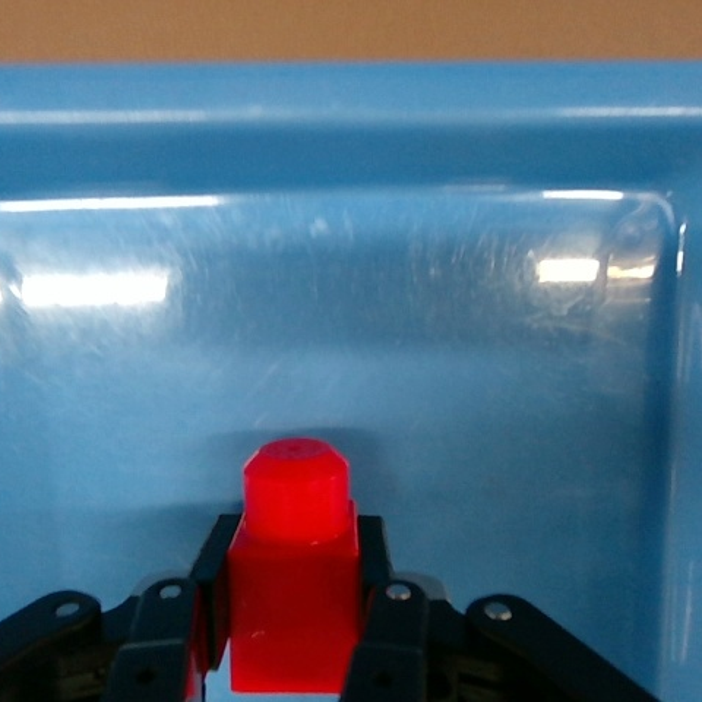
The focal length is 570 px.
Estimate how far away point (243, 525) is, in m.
0.143
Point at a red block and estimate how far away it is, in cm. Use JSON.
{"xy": [296, 505], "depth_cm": 13.3}
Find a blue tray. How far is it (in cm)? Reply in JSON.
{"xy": [300, 220], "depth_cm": 15.7}
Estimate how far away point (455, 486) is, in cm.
17.1
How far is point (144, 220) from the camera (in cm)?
15.4
